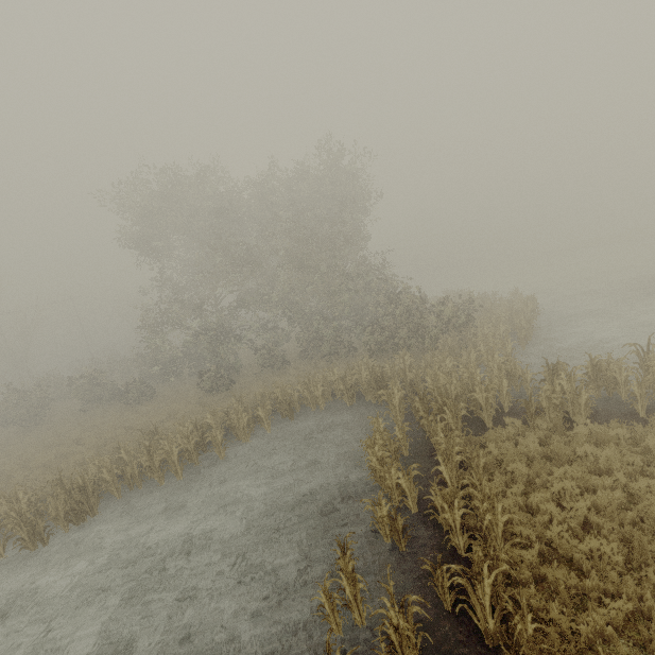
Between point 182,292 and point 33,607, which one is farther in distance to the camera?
point 182,292

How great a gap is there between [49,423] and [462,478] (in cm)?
3258

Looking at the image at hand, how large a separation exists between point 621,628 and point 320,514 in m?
6.88

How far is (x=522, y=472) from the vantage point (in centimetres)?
925

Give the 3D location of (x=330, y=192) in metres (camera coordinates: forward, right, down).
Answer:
(27.18, 0.24, -10.76)

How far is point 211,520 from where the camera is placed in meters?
11.1

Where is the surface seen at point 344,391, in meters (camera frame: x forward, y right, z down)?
(17.05, 0.84, 3.19)

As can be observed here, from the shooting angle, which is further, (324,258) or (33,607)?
(324,258)

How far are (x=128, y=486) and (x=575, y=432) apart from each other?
1681 centimetres

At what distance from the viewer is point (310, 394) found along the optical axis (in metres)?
17.8

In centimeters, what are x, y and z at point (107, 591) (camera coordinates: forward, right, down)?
(927, -606, 728)

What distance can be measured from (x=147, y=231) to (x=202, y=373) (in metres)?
10.8

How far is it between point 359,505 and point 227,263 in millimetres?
19365

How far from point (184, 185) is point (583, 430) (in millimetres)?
26899

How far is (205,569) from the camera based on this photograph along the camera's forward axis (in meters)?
9.19

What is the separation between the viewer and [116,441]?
732 inches

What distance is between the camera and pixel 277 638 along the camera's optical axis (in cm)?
690

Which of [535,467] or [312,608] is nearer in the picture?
[312,608]

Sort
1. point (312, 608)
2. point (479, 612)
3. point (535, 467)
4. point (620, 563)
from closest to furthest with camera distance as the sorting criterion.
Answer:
point (479, 612)
point (620, 563)
point (312, 608)
point (535, 467)

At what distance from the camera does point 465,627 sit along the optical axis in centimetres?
619

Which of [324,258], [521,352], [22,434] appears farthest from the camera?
[22,434]

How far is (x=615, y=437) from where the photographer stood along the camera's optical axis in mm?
9564

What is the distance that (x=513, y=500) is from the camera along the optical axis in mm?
8326
